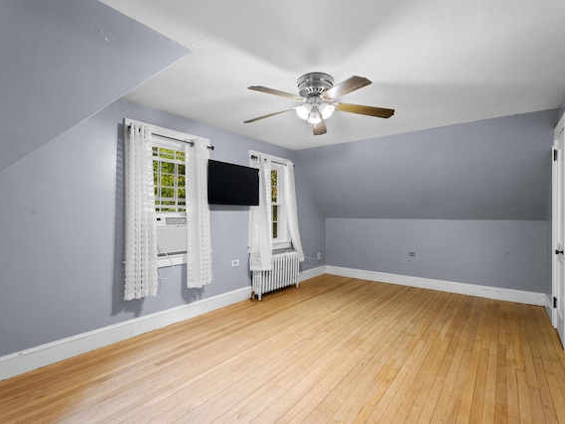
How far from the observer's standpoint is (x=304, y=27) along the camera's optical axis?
185cm

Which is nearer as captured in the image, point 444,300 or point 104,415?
point 104,415

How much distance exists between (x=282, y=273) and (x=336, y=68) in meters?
3.46

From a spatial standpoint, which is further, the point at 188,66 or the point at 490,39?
the point at 188,66

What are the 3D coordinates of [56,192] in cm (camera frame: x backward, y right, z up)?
(-269, -215, 19)

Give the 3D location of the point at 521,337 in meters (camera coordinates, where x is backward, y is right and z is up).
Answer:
(-3.11, 2.71, -1.41)

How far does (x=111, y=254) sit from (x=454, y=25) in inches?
143

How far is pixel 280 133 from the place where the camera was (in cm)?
433

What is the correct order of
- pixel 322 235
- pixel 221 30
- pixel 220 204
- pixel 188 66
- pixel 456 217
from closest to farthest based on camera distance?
pixel 221 30 < pixel 188 66 < pixel 220 204 < pixel 456 217 < pixel 322 235

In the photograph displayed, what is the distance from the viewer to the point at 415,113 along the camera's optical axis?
3.41 metres

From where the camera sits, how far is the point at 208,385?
2.28m

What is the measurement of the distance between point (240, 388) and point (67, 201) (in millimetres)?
2387

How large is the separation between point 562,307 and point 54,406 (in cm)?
480

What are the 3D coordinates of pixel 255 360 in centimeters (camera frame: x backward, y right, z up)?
(-266, -25, -141)

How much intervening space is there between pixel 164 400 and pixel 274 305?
90.1 inches

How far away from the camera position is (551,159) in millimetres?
3597

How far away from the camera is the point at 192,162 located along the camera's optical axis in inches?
147

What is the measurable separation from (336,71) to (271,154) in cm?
266

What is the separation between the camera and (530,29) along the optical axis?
1832 millimetres

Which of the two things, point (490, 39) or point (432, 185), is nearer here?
point (490, 39)

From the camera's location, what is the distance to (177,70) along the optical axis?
2451 mm

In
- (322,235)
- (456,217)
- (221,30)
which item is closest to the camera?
(221,30)

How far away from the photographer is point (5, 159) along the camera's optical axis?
1517mm
